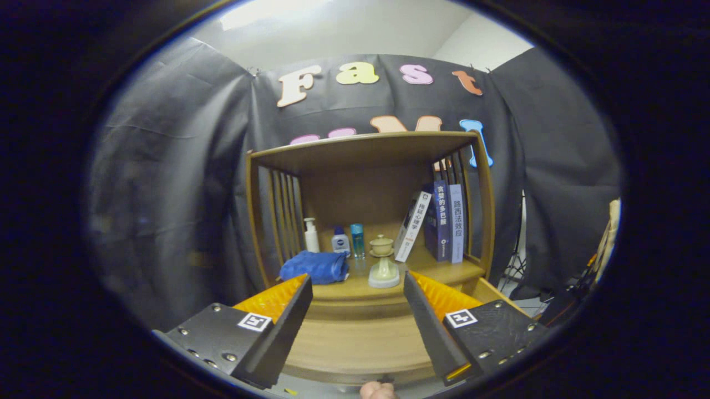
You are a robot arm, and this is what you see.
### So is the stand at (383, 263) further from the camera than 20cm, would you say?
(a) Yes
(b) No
a

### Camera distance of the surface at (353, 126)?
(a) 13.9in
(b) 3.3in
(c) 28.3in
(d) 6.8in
c

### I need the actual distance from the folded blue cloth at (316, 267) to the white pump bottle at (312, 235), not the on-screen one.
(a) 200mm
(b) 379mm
a

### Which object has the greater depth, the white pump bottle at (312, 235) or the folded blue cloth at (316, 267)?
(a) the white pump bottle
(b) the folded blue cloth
a

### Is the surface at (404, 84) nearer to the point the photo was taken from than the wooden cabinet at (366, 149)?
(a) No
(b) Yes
a

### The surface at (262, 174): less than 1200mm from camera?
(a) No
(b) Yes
b

